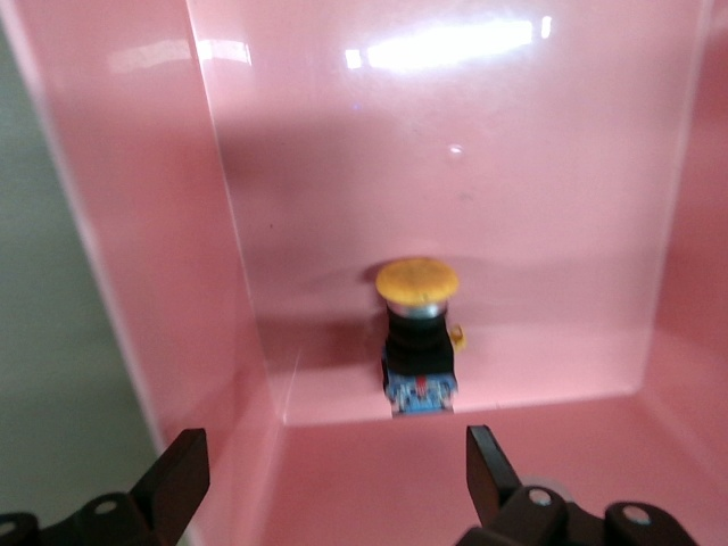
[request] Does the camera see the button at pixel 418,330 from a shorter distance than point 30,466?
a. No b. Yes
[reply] b
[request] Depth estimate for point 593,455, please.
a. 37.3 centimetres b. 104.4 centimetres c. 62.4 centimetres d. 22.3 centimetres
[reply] d
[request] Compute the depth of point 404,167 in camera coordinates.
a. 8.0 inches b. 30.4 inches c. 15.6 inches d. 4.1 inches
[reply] a
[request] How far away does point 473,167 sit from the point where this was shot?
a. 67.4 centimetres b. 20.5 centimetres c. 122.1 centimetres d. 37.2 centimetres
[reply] b
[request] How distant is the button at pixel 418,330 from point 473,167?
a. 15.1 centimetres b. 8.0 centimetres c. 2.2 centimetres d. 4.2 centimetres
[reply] b
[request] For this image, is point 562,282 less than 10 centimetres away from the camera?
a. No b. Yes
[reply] a
